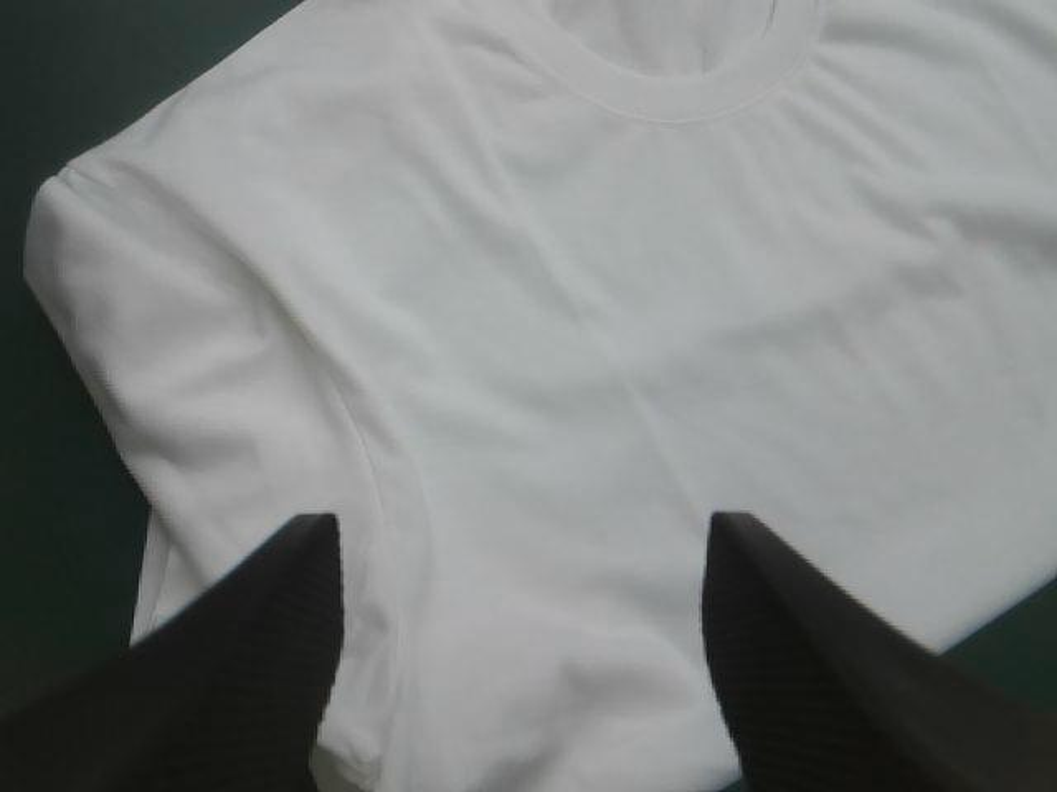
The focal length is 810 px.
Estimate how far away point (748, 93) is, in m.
0.350
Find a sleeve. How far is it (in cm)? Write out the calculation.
Position in the image: (218, 400)
Endpoints: (107, 426), (291, 319)
Apparent span = √((291 − 107)² + (426 − 319)²) = 213 px
Real span ≈ 6.7 cm
Depth = focal length × real span ÷ apparent span = 810 × 6.7 ÷ 213 = 25.5 cm
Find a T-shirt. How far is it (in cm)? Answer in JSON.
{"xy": [522, 287], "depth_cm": 30.9}
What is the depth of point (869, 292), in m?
0.333
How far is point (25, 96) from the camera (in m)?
0.292
